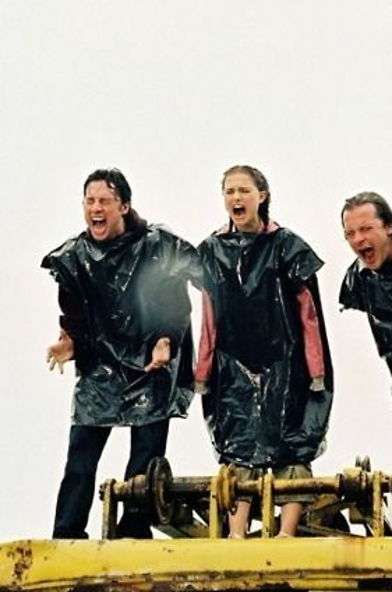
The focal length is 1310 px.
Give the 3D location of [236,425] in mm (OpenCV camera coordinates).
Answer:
(198, 633, 6435)

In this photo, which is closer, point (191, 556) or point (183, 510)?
point (191, 556)

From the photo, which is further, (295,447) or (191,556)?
(295,447)

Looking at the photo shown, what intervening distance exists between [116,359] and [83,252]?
0.55 meters

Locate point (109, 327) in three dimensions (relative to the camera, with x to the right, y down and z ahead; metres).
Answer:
(-0.42, 0.15, 6.42)

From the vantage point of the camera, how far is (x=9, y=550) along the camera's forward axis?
4471 millimetres

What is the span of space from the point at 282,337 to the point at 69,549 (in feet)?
7.55

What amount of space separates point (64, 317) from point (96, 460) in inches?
29.0

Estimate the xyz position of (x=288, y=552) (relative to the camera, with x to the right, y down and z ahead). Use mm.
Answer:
(297, 826, 4208)

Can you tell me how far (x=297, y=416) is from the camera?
20.8ft

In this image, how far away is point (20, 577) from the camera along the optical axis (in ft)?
14.4

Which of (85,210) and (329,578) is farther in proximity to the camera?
(85,210)

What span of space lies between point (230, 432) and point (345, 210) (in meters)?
1.34

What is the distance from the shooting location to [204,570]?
4.23 metres

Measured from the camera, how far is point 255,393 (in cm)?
642

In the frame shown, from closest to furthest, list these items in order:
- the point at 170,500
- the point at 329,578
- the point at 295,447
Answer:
the point at 329,578 < the point at 170,500 < the point at 295,447

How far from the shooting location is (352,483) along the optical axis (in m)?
4.91

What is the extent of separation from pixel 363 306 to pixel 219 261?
35.8 inches

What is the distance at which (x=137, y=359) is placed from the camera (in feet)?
20.8

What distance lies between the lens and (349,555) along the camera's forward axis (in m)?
4.16

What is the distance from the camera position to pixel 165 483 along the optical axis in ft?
17.2

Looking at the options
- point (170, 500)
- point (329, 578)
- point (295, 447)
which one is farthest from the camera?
point (295, 447)

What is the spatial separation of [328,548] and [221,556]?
352mm
